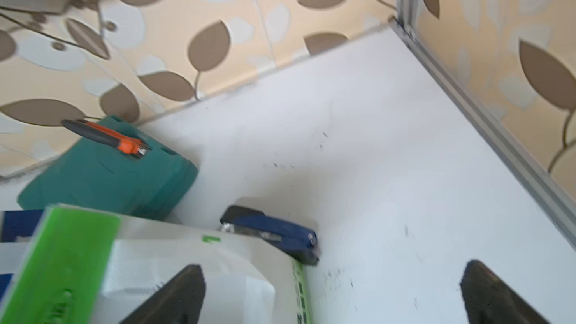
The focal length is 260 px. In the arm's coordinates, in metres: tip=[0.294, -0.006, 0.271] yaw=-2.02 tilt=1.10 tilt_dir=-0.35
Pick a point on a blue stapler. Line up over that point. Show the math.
Blue stapler: at (241, 219)
Going straight down, the gripper lands at: (371, 319)
Offset right in the image ≈ -0.172 m
Offset up in the image ≈ 0.109 m
Image right, in the arm's axes = (cos(yaw), sin(yaw)) = (cos(-2.02), sin(-2.02)) = (-0.434, -0.901)
Image up, in the arm's axes = (-sin(yaw), cos(yaw)) = (0.901, -0.434)
Move = offset right * image right + offset up * image up = -0.172 * (-0.434, -0.901) + 0.109 * (0.901, -0.434) = (0.173, 0.108) m
Goal = tip + move = (0.294, -0.006) + (0.173, 0.108) = (0.467, 0.102) m
Length of the move = sqrt(0.173^2 + 0.108^2) = 0.204 m
Lined up before the move (within 0.02 m)? 0.204 >= 0.02, so no
